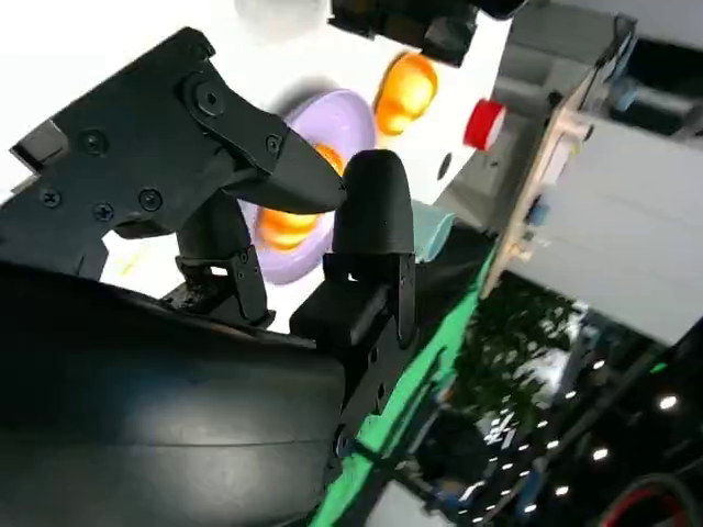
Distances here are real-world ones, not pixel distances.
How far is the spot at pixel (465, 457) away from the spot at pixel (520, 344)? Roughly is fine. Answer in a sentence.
It's about 1.5 meters.
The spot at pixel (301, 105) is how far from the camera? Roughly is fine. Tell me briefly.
Roughly 0.3 meters.
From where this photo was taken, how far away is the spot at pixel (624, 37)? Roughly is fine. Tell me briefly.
About 1.9 meters from the camera.
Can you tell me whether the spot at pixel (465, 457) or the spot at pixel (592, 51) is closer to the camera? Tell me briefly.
the spot at pixel (592, 51)
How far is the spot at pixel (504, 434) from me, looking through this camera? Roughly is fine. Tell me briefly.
Roughly 4.3 meters from the viewpoint.
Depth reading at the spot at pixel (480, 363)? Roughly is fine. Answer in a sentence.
It's roughly 4.0 meters from the lens.
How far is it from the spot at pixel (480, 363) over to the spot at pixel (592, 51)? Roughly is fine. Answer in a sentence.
My estimate is 2.8 meters.
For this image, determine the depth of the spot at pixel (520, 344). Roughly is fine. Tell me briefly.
3.9 meters, roughly.
